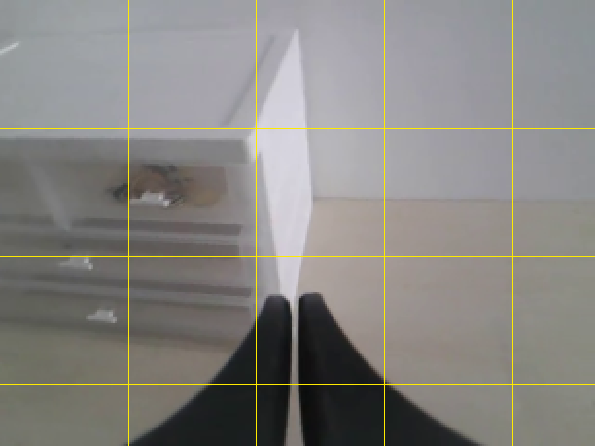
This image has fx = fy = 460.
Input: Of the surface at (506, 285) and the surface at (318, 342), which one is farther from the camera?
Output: the surface at (506, 285)
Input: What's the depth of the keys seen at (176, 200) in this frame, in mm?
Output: 377 millimetres
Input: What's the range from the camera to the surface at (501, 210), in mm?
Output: 603 millimetres
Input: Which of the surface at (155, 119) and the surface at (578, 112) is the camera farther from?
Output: the surface at (578, 112)
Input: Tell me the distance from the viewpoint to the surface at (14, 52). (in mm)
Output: 508 millimetres
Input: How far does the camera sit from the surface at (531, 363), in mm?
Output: 422 millimetres
